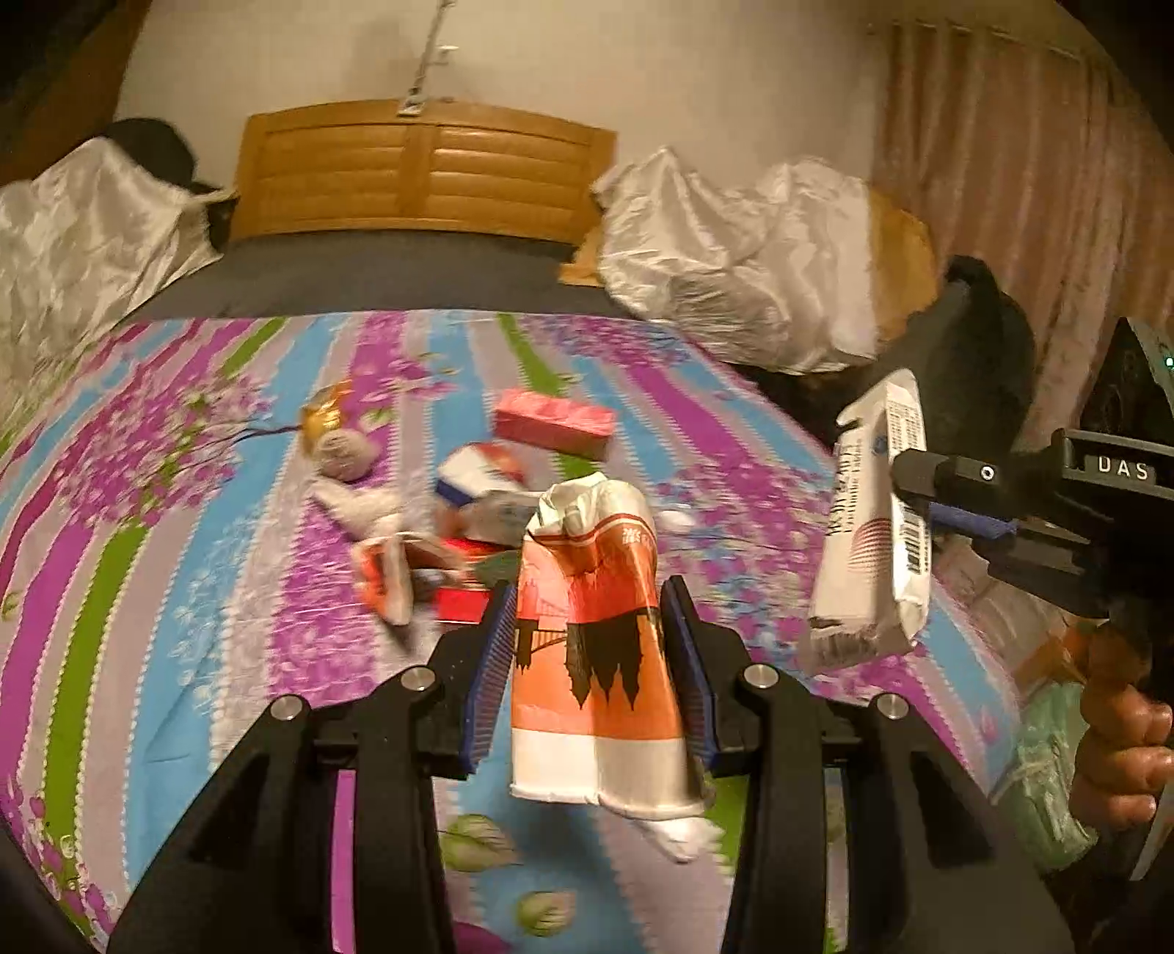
**Question:** Please tell me how long the pink box is.
**Answer:** About 13.0 cm

**Question:** If I'm looking through this camera, how far away is the wooden headboard?
**Answer:** About 132.0 cm

**Question:** Estimate the true distance between the pink box seen at (564, 425) and the wooden headboard seen at (458, 166).
**Answer:** About 147.8 cm

